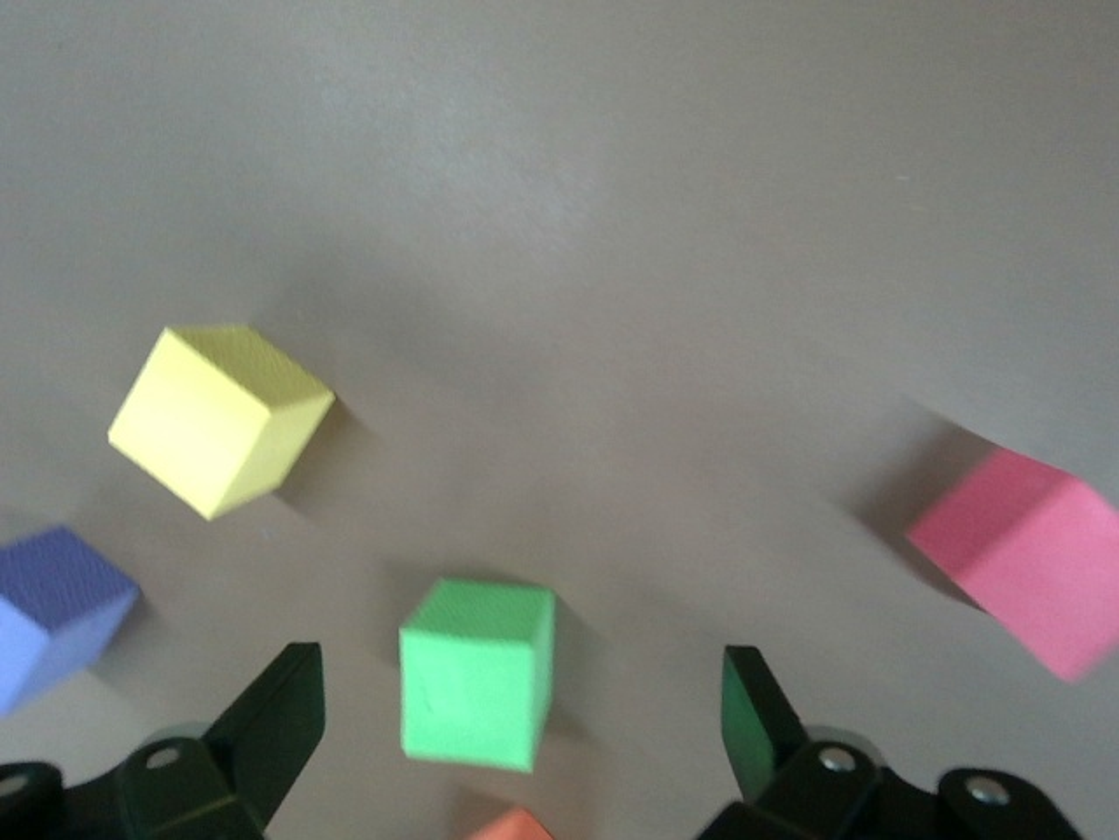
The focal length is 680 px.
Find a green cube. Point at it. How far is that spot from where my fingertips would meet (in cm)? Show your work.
Where the fingertips would meet: pixel (522, 684), depth ≈ 16.4 cm
Green cube: pixel (474, 672), depth ≈ 30.1 cm
Forward = object depth - fingertip depth = 30.1 - 16.4 = 13.7 cm
Right of the fingertips ≈ -3.0 cm
Down from the fingertips ≈ 4.7 cm
Distance = √(forward² + right² + down²) = √(13.7² + (-3.0)² + 4.7²) = 14.8 cm
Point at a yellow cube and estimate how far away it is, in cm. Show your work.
Position in the image: (219, 420)
Edge pixels: (145, 362), (290, 470)
Size in pixels = √((290 - 145)² + (470 - 362)²) = 181 px
Real size ≈ 8.6 cm
Depth = focal length × real size / size in pixels = 680 × 8.6 / 181 = 32.3 cm
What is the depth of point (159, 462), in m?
0.31
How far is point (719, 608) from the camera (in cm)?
34.2
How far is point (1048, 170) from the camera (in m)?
0.29
